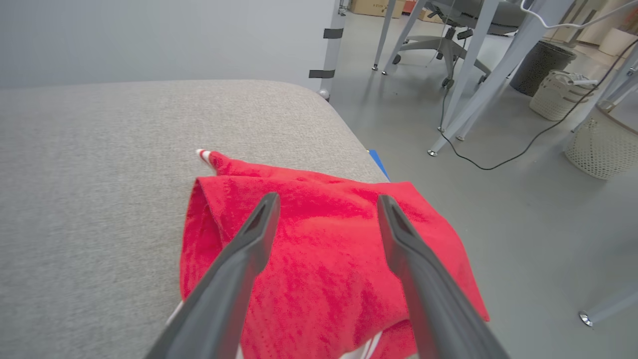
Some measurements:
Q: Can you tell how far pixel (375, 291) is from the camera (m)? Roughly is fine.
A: Approx. 0.15 m
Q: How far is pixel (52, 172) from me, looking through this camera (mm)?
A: Approx. 197 mm
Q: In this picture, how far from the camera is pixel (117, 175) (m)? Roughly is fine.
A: Approx. 0.21 m
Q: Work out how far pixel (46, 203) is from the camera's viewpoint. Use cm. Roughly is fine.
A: Approx. 18 cm
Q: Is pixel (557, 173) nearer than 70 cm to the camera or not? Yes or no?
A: No
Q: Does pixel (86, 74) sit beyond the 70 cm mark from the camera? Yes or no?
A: No
